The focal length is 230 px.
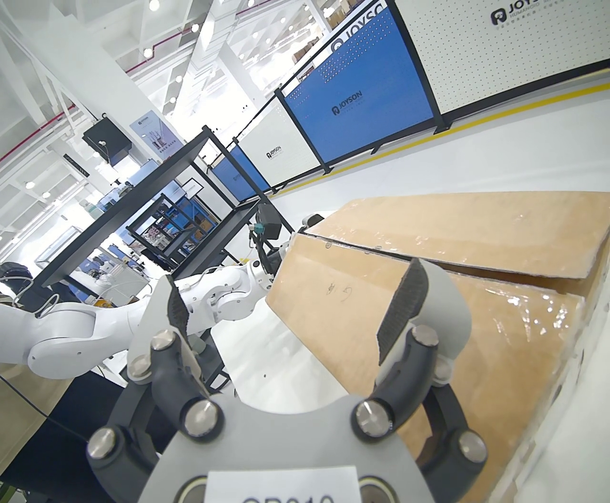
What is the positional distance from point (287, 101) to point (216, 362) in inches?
105.57

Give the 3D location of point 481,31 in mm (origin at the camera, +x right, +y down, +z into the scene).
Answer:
(1222, -1483, 1350)

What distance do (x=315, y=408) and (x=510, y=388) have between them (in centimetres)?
31.8

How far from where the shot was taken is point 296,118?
2.63m

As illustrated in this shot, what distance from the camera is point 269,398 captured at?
0.43m

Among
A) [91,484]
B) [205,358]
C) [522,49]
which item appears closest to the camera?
[91,484]

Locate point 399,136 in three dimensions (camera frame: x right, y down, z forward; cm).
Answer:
(101.7, -116.7, 227.7)

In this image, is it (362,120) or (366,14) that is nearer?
(366,14)

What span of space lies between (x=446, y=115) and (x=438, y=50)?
50.2 centimetres

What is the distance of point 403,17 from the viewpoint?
59.67 inches

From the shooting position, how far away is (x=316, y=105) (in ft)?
7.85

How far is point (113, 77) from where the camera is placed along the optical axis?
3.03 m

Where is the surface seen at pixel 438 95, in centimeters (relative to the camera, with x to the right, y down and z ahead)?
(115.5, -129.3, 180.0)

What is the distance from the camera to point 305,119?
101.49 inches

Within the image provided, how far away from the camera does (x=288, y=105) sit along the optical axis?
2.55 metres

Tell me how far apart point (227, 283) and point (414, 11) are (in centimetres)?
224.6

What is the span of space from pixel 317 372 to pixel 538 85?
2.35 meters

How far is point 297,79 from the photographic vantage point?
90.90 inches

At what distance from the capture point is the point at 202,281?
1.528ft

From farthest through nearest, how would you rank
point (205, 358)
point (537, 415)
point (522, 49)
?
point (522, 49) > point (205, 358) > point (537, 415)

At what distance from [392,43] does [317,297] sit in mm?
2288

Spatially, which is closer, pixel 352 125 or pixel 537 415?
pixel 537 415

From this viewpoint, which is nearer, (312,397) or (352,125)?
(312,397)
